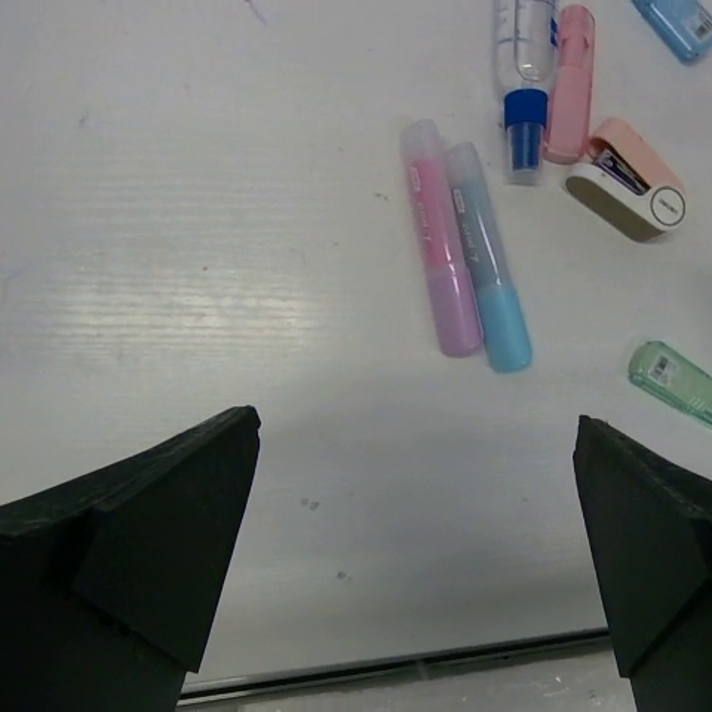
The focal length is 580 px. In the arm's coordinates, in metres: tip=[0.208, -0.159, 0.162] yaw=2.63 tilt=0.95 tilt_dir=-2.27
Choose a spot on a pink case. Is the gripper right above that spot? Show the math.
Pink case: at (570, 117)
Where the gripper would land: (352, 405)
Error right in the picture ≈ 0.110 m
Error up in the picture ≈ 0.153 m
Picture right, in the arm's axes = (cos(yaw), sin(yaw)) = (cos(2.63), sin(2.63)) = (-0.872, 0.490)
Picture up, in the arm's axes = (-sin(yaw), cos(yaw)) = (-0.490, -0.872)
Move = error right × picture right + error up × picture up = 0.110 × (-0.872, 0.490) + 0.153 × (-0.490, -0.872) = (-0.171, -0.080) m
Goal = tip + move = (0.208, -0.159) + (-0.171, -0.080) = (0.037, -0.239) m
Length of the move = √((-0.171)² + (-0.080)²) = 0.189 m
Lined up (within 0.02 m)? 0.189 ≥ 0.02, so no
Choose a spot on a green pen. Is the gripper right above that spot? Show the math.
Green pen: at (662, 371)
Where the gripper would land: (352, 405)
Error right in the picture ≈ 0.169 m
Error up in the picture ≈ 0.019 m
Picture right, in the arm's axes = (cos(yaw), sin(yaw)) = (cos(2.63), sin(2.63)) = (-0.872, 0.490)
Picture up, in the arm's axes = (-sin(yaw), cos(yaw)) = (-0.490, -0.872)
Move = error right × picture right + error up × picture up = 0.169 × (-0.872, 0.490) + 0.019 × (-0.490, -0.872) = (-0.157, 0.066) m
Goal = tip + move = (0.208, -0.159) + (-0.157, 0.066) = (0.051, -0.093) m
Length of the move = √((-0.157)² + 0.066²) = 0.170 m
Lined up (within 0.02 m)? 0.170 ≥ 0.02, so no
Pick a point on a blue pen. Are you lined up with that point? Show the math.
Blue pen: at (497, 297)
Where the gripper would land: (352, 405)
Error right in the picture ≈ 0.069 m
Error up in the picture ≈ 0.055 m
Picture right, in the arm's axes = (cos(yaw), sin(yaw)) = (cos(2.63), sin(2.63)) = (-0.872, 0.490)
Picture up, in the arm's axes = (-sin(yaw), cos(yaw)) = (-0.490, -0.872)
Move = error right × picture right + error up × picture up = 0.069 × (-0.872, 0.490) + 0.055 × (-0.490, -0.872) = (-0.087, -0.014) m
Goal = tip + move = (0.208, -0.159) + (-0.087, -0.014) = (0.121, -0.173) m
Length of the move = √((-0.087)² + (-0.014)²) = 0.088 m
Lined up (within 0.02 m)? 0.088 ≥ 0.02, so no
